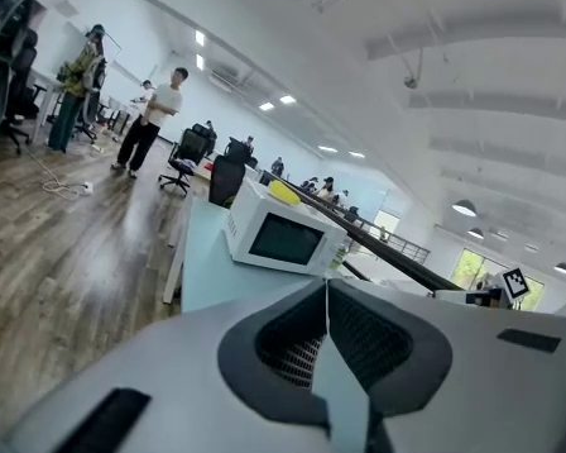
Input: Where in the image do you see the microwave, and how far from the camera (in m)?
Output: (286,238), 0.70 metres
